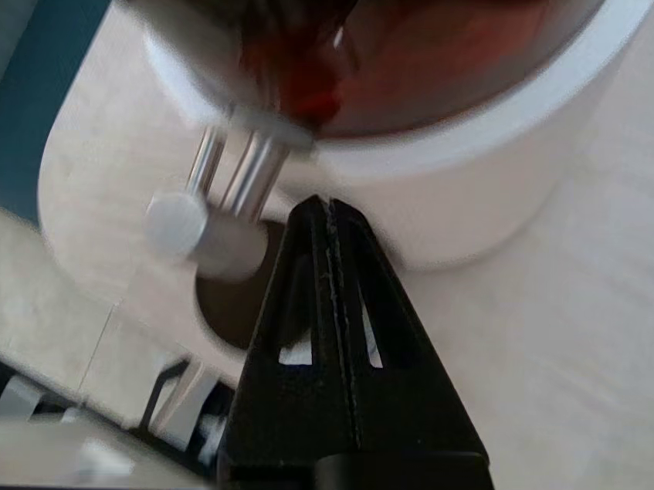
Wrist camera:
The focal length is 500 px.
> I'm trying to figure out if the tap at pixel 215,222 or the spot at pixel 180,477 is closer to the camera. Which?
The tap at pixel 215,222
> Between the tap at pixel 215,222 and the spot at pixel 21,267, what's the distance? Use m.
1.596 metres
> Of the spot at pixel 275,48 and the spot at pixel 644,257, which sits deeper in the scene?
The spot at pixel 644,257
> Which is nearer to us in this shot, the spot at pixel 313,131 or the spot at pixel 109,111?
The spot at pixel 313,131
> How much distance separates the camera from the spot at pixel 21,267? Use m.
1.456 metres
